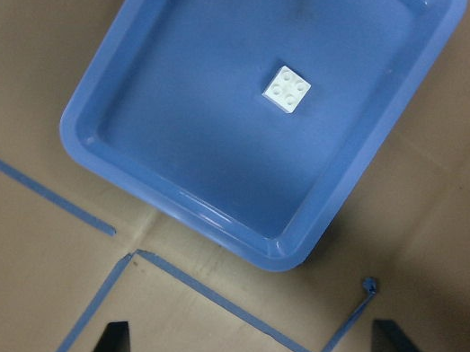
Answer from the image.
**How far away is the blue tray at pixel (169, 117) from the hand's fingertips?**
304 millimetres away.

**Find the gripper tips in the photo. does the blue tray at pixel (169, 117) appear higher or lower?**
The blue tray at pixel (169, 117) is higher in the photo.

